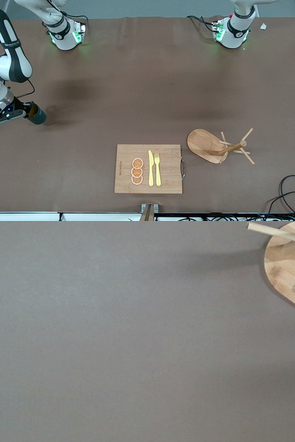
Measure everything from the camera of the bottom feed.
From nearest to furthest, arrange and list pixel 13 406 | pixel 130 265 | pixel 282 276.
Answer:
pixel 282 276
pixel 130 265
pixel 13 406

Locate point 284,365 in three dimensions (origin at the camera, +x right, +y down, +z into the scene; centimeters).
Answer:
(22.8, 5.7, 60.8)

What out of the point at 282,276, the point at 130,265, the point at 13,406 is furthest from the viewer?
the point at 13,406

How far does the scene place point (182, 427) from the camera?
63.8 cm

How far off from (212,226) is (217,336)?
7.07 inches

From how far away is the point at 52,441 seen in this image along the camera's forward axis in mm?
667

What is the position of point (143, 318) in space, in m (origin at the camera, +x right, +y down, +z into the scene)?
(-0.005, -0.022, 0.631)

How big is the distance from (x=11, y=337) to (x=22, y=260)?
12.6 cm

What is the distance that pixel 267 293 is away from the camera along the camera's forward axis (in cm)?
60.1

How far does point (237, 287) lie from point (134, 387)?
0.24 metres

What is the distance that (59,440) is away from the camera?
665mm

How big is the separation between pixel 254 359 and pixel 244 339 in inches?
1.45

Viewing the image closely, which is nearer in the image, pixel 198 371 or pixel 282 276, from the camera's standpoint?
pixel 282 276

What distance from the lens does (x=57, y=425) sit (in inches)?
26.12

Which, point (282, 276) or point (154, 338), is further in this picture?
point (154, 338)

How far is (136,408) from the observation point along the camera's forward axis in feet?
2.12

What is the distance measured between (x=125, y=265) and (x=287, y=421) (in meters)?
0.38

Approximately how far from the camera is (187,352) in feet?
2.06

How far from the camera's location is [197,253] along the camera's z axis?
0.61 m

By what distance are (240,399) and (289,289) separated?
19.9 centimetres

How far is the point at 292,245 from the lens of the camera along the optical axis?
503mm

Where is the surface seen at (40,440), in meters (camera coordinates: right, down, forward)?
(-0.174, 0.181, 0.669)

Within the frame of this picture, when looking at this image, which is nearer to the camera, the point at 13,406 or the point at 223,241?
the point at 223,241
